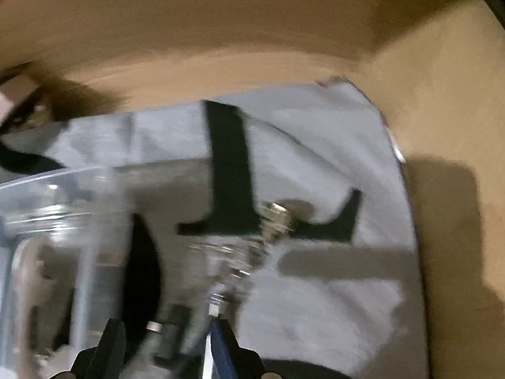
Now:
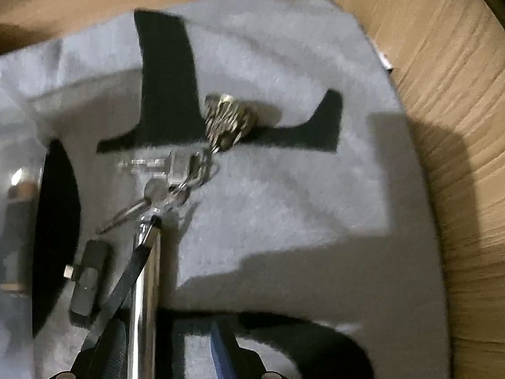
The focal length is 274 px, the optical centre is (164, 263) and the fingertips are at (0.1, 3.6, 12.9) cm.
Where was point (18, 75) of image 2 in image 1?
[96, 143]
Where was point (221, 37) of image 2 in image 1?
[272, 136]
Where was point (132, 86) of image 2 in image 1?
[202, 176]
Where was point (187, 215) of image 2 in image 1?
[246, 291]
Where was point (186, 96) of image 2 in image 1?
[245, 192]
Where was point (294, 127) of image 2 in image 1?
[323, 223]
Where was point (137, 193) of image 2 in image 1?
[209, 271]
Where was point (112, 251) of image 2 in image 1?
[189, 313]
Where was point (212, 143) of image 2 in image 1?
[265, 238]
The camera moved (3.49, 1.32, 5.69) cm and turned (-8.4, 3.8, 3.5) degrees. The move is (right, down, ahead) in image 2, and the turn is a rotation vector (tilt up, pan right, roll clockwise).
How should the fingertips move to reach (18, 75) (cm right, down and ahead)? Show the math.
Same point in image 1: (96, 143)
Lens distortion: too large to triangulate
Depth by eye: about 18.0 cm
Right of the camera: about -13.4 cm
Down from the camera: about -17.2 cm
Offset = (right, down, depth) - fingertips = (-13.4, -17.2, 18.0) - (0.1, 3.6, 12.9) = (-13.5, -20.8, 5.1) cm
Between the fingers? no
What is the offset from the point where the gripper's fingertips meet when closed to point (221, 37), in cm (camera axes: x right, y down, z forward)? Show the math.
Same point in image 1: (272, 136)
Lens distortion: too large to triangulate
Depth by eye: about 14.6 cm
Right of the camera: about 4.2 cm
Down from the camera: about -16.6 cm
Offset = (right, down, depth) - fingertips = (4.2, -16.6, 14.6) - (0.1, 3.6, 12.9) = (4.1, -20.2, 1.7) cm
Between the fingers? no
